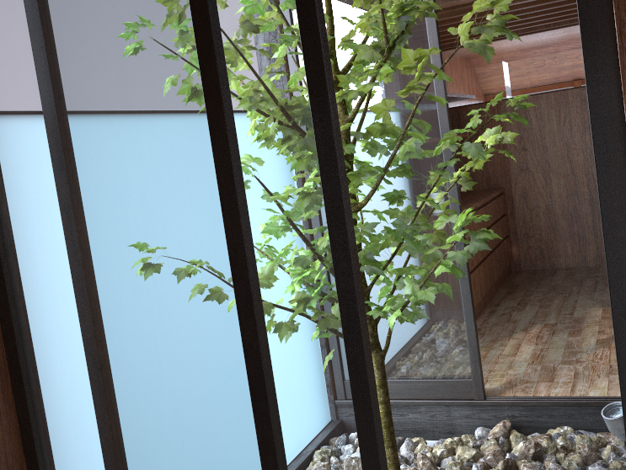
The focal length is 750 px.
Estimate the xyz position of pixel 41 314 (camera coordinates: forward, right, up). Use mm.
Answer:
(1929, -704, -206)

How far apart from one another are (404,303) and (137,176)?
114 centimetres

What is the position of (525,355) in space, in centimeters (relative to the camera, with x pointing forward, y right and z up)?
(428, 121, -68)

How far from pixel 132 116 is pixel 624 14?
1.06 m

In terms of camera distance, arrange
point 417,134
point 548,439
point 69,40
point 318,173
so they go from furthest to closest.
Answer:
point 548,439 > point 417,134 > point 69,40 > point 318,173

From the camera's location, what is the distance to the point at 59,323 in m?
1.91

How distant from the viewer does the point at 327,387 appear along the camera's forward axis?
1.69m

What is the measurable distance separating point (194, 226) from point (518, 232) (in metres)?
5.46

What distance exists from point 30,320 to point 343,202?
0.93m

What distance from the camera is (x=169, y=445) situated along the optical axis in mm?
1830

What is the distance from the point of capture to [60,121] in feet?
5.95

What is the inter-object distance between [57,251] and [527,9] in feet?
15.0

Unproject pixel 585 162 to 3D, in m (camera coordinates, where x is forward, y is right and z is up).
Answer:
(6.43, 2.34, 0.62)

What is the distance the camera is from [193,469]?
1.81 metres

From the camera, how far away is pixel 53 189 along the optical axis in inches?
72.9

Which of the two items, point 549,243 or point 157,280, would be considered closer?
point 157,280

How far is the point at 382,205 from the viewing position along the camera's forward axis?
3708mm

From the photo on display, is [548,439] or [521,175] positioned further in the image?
[521,175]

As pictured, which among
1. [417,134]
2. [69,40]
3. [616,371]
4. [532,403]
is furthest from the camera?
[616,371]

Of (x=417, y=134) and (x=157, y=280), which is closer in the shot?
(x=157, y=280)

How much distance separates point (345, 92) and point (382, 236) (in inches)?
21.3

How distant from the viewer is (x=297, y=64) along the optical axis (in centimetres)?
160

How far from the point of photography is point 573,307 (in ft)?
17.0
